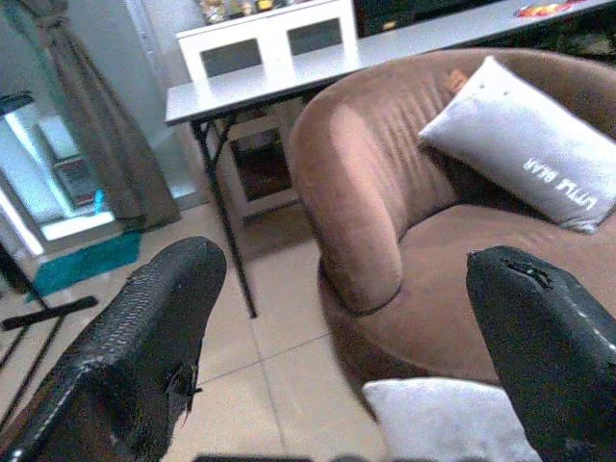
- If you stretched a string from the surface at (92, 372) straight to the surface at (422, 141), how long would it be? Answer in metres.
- About 0.958 m
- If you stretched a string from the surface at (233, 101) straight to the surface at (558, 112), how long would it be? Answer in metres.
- About 0.768 m
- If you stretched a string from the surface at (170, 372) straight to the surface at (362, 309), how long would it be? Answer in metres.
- About 0.733 m
